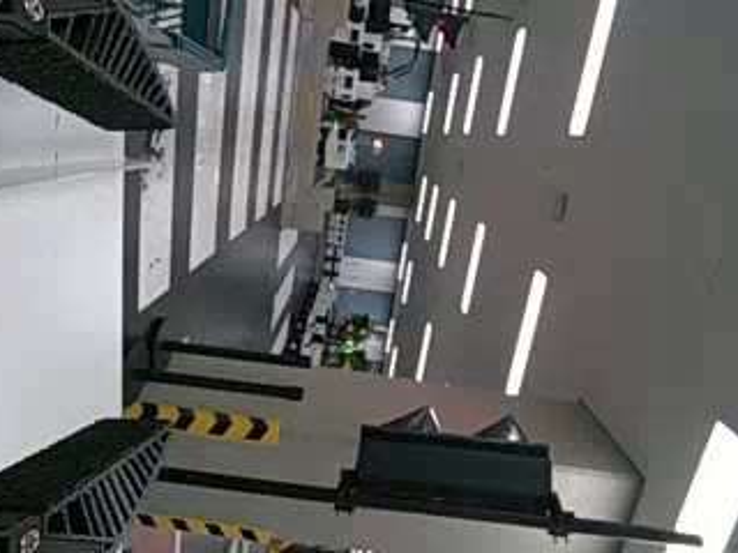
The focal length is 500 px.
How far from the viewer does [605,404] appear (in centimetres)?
306.0

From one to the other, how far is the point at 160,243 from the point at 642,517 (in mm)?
2904

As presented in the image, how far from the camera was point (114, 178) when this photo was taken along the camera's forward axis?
2.016 feet

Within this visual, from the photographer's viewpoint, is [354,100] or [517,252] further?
[354,100]

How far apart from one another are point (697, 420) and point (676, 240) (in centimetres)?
90.9

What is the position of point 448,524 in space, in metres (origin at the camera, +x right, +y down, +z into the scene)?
(0.423, 1.324, 2.665)

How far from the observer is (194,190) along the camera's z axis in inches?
122.40

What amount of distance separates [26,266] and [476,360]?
5.857 metres

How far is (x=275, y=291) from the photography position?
281.11 inches

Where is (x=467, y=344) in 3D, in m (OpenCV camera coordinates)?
(1.269, 0.885, 6.517)

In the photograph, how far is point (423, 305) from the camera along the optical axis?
10.150 meters

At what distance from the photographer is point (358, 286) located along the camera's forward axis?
1507.1cm

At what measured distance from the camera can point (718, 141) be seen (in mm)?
2394

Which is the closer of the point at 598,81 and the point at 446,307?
the point at 598,81

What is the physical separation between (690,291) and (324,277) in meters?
13.008

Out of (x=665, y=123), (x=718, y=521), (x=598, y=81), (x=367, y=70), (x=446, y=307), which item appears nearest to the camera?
(x=718, y=521)

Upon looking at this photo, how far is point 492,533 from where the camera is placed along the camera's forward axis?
2676 millimetres

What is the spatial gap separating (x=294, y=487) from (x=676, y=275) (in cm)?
214.4

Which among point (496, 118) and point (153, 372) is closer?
point (153, 372)

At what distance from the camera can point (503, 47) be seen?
22.686 feet

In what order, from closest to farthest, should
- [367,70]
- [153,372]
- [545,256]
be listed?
1. [153,372]
2. [545,256]
3. [367,70]

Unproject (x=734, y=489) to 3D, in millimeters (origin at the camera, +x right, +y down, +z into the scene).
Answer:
(1456, 852, 1997)

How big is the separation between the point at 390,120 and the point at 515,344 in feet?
35.305
